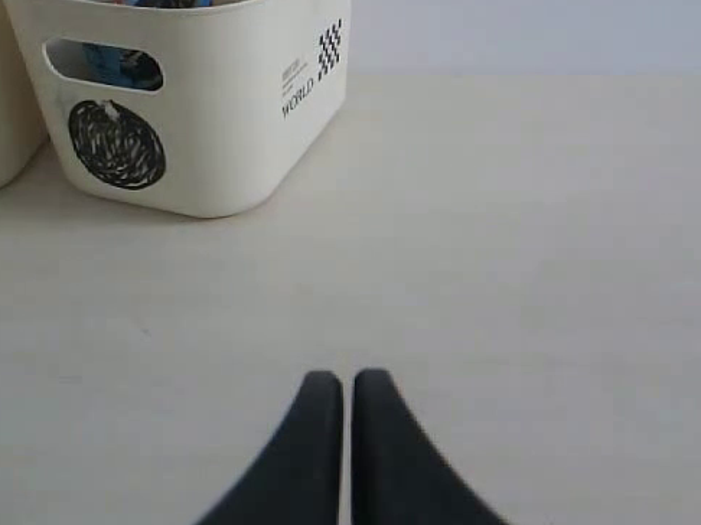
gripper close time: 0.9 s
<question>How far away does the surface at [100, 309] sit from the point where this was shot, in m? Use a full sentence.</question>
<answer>The surface at [100, 309] sits 0.401 m from the camera.</answer>
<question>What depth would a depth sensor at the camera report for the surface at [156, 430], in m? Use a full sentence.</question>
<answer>The camera is separated from the surface at [156, 430] by 0.335 m.</answer>
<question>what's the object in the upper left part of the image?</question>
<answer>a white plastic storage bin</answer>
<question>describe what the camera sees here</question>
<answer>A dark two-finger gripper points out over a mostly empty pale surface, with a white bin with black markings at the upper left.</answer>
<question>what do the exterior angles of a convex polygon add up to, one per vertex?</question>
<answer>They always add up to 360 degrees.</answer>
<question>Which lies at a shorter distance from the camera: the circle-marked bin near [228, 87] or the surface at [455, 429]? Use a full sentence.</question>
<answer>Weighing the circle-marked bin near [228, 87] against the surface at [455, 429] for camera distance, the nearer is the surface at [455, 429].</answer>
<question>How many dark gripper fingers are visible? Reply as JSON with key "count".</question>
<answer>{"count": 2}</answer>
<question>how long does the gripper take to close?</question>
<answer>0.9 s</answer>
